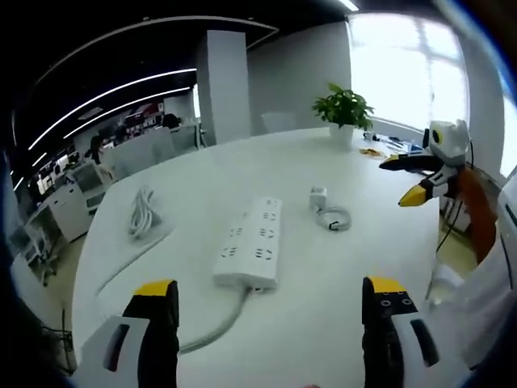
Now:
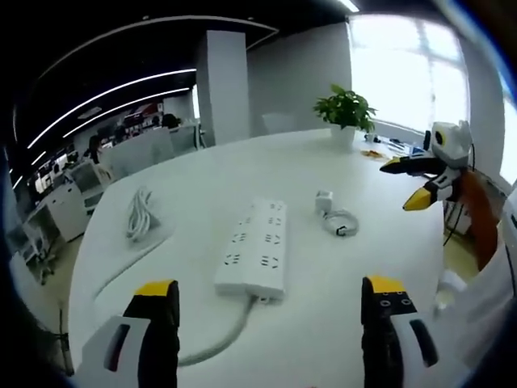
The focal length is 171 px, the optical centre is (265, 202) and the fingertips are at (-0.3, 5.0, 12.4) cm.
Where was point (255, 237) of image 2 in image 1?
[250, 231]
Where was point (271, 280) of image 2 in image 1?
[264, 271]
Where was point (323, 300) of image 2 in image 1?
[315, 291]
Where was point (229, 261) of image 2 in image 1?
[226, 254]
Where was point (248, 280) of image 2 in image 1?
[243, 270]
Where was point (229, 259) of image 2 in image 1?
[226, 252]
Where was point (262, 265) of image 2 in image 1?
[256, 257]
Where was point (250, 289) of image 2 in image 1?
[246, 280]
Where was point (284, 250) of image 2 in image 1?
[278, 244]
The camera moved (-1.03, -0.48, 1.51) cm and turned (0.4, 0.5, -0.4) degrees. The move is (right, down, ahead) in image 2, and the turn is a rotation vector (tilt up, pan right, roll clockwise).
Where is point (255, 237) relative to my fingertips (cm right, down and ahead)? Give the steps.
Same point in image 1: (250, 231)
Lens distortion: small
Without the rotation = (250, 231) rotated by (-0.4, -0.5, 0.4) degrees = (248, 232)
Disparity in x = 248 - 255 = -7 px, too small to triangulate
Estimated depth: about 26.3 cm
Right of the camera: about -1.7 cm
Down from the camera: about 5.5 cm
From the fingertips = (right, down, depth) - fingertips = (-1.7, 5.5, 26.3) - (-0.3, 5.0, 12.4) = (-1.4, 0.5, 13.9) cm
Would the fingertips close on that exact spot? no
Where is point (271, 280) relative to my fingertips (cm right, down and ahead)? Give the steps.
Same point in image 1: (264, 271)
Lens distortion: small
Without the rotation = (264, 271) rotated by (-0.4, -0.5, 0.4) degrees = (262, 272)
Disparity in x = 262 - 271 = -9 px, too small to triangulate
Estimated depth: about 19.9 cm
Right of the camera: about 0.6 cm
Down from the camera: about 9.9 cm
From the fingertips = (right, down, depth) - fingertips = (0.6, 9.9, 19.9) - (-0.3, 5.0, 12.4) = (0.9, 4.9, 7.5) cm
Would the fingertips close on that exact spot? no
